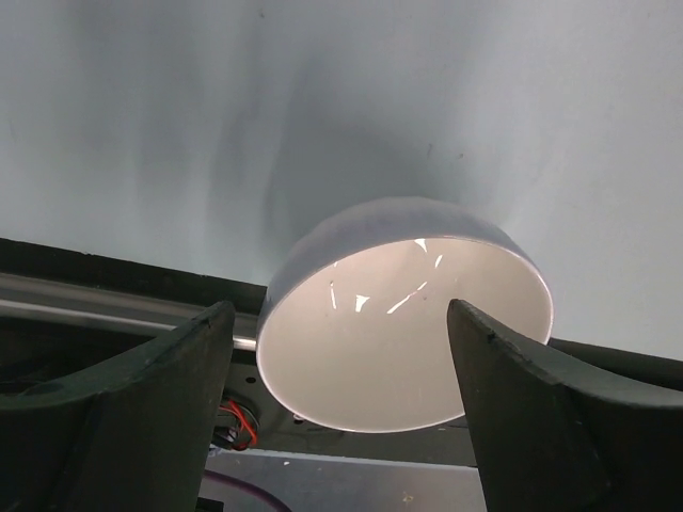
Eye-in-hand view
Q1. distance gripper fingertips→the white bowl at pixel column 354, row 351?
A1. 0.067 metres

